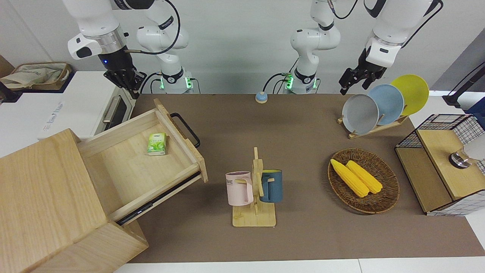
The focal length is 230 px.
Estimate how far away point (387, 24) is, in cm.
57.6
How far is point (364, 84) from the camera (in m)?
0.803
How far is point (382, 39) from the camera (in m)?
0.602
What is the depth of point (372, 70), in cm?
68.0
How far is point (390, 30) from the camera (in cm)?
58.1
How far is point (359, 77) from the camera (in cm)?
72.2
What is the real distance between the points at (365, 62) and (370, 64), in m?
0.014
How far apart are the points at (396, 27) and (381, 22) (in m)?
0.040
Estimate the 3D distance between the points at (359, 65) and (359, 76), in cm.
3.7
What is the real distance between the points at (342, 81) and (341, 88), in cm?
3.4
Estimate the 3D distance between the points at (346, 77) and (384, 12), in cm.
19.1
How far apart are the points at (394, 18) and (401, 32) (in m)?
0.044
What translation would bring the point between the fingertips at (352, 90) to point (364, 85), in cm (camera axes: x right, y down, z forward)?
4.1, -1.8, 0.2
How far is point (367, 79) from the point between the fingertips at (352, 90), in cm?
5.5
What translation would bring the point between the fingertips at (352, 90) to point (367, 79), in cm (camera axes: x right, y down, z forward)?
4.1, -3.4, -1.6
